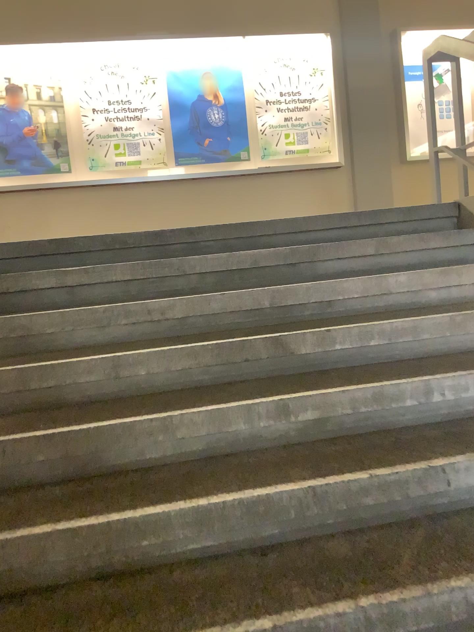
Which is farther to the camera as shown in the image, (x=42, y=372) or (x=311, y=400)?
(x=42, y=372)

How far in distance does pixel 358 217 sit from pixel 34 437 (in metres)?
1.99

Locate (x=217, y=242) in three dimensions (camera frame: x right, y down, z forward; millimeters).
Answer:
(-97, -348, 2721)

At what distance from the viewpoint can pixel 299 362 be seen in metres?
1.99

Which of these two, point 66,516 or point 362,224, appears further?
point 362,224

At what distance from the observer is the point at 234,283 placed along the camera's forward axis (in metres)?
2.41

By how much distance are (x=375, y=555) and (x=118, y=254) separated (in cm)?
186

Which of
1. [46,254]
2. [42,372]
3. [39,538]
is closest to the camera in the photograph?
[39,538]

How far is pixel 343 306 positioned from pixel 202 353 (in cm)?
69

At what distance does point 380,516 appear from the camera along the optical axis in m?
1.47

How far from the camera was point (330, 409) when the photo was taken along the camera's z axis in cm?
172

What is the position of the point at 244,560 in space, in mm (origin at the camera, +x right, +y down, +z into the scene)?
(22, 642, 1341)

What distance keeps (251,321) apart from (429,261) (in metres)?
0.99

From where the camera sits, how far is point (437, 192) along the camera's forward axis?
120 inches

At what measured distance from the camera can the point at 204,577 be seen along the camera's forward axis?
128 centimetres

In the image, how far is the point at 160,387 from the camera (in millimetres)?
1904

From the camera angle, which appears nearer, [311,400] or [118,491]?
[118,491]

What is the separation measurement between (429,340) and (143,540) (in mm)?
1298

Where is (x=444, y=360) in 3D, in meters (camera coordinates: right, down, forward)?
(0.78, 0.19, 1.96)

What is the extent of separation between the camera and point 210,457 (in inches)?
65.2

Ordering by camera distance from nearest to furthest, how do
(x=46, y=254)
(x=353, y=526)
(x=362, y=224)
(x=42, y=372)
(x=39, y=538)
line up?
1. (x=39, y=538)
2. (x=353, y=526)
3. (x=42, y=372)
4. (x=46, y=254)
5. (x=362, y=224)

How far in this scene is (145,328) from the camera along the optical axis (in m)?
2.14

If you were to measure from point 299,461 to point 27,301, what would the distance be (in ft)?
4.72
